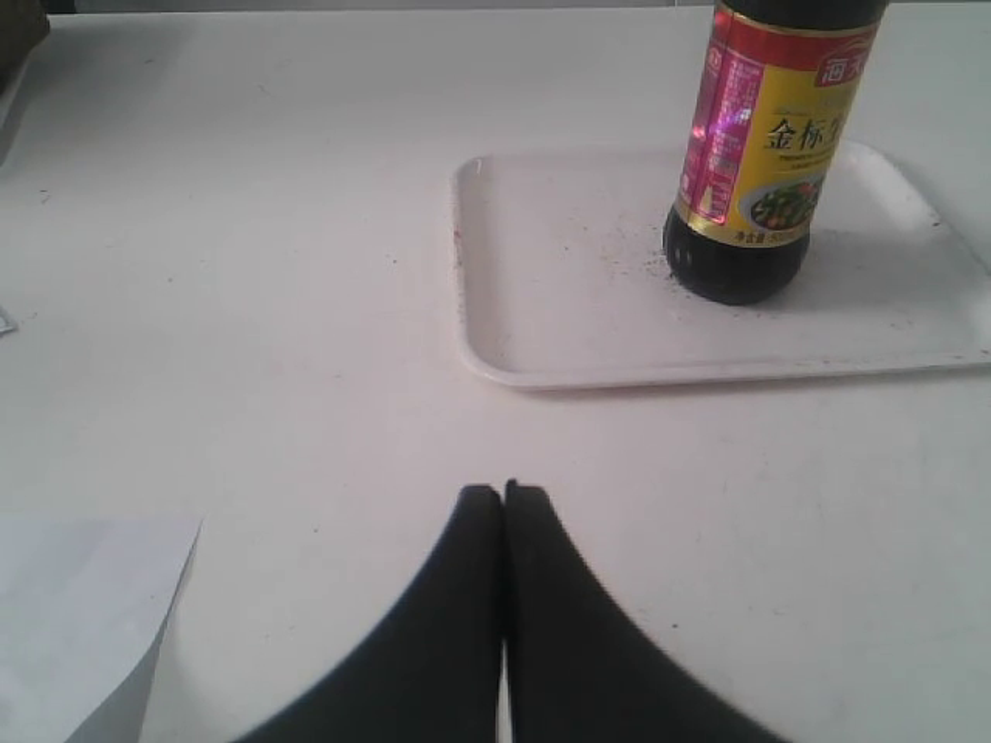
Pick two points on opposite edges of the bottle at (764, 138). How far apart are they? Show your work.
Actual span ≈ 5.8 cm
Endpoints: (694, 116), (830, 160)
Apparent span = sqrt((830 - 694)^2 + (160 - 116)^2) = 143 px
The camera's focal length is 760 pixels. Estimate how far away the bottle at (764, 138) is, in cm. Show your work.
Distance from the camera = focal length * actual span / apparent span = 760 * 5.8 / 143 = 30.8 cm
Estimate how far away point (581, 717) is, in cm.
6.2
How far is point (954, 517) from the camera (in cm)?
28.1
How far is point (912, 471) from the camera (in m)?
0.296
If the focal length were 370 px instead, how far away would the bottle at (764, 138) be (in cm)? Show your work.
Distance from the camera = focal length * actual span / apparent span = 370 * 5.8 / 143 = 15.0 cm
